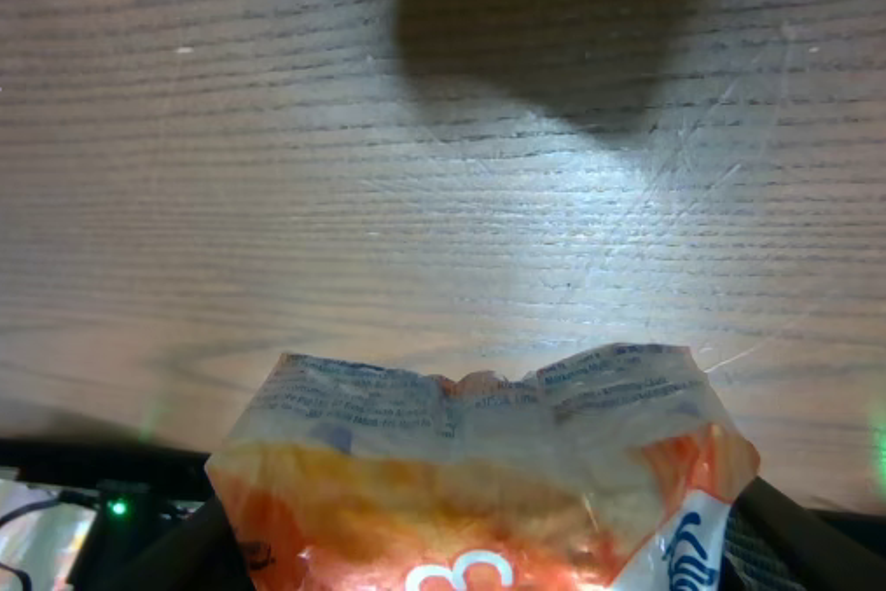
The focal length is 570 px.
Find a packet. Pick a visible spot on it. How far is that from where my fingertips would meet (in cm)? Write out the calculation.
Where the fingertips would meet: pixel (467, 482), depth: about 9.5 cm
Packet: pixel (406, 479), depth: about 6.4 cm
Ahead = object depth - fingertip depth = 6.4 - 9.5 = -3.1 cm
Right of the fingertips: about -0.7 cm
Down from the fingertips: about -1.2 cm
Total distance = sqrt(ahead^2 + right^2 + down^2) = sqrt((-3.1)^2 + (-0.7)^2 + (-1.2)^2) = 3.4 cm
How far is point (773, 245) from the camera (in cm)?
12.7
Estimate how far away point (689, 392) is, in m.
0.076
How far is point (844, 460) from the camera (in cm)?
23.5
